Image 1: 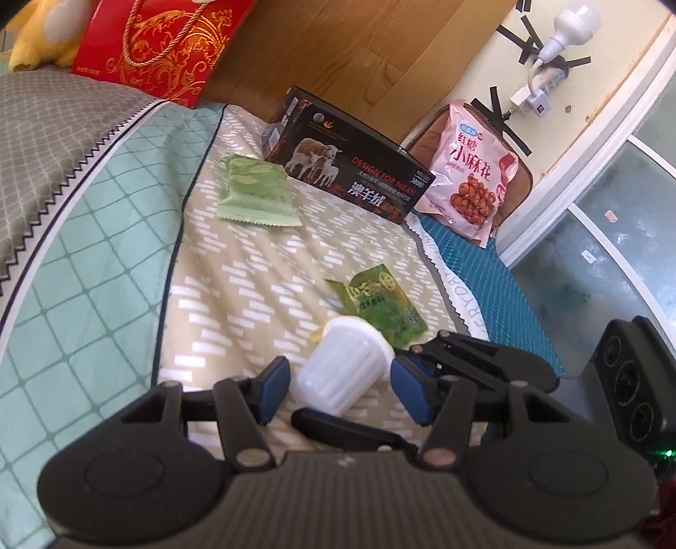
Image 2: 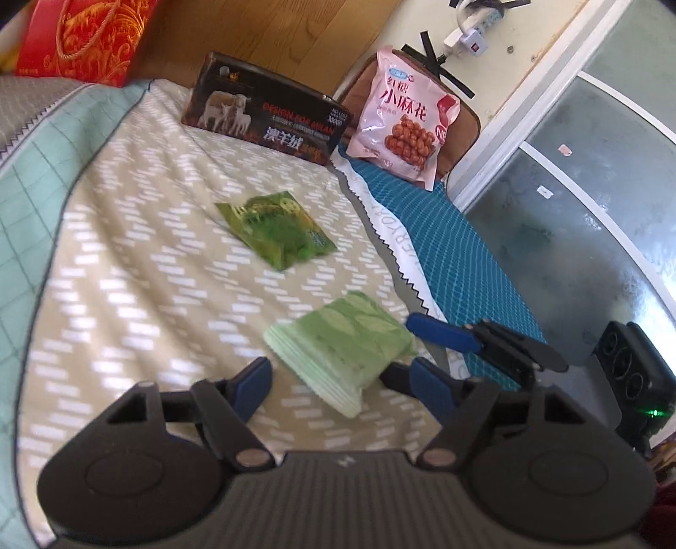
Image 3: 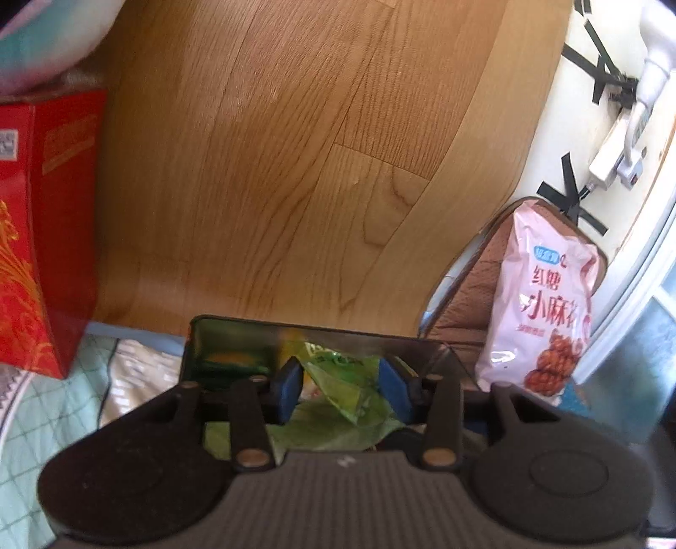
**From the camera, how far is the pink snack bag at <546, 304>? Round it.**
29 centimeters

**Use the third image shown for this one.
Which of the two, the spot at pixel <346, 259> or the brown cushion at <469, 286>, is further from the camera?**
The brown cushion at <469, 286>

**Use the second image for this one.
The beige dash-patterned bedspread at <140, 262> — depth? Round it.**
15 centimeters

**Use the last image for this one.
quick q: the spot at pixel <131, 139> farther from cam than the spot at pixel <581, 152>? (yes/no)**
No

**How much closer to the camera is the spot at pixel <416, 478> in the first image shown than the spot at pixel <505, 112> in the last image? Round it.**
17 centimeters

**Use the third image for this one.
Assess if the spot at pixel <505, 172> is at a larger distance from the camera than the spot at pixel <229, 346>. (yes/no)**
Yes

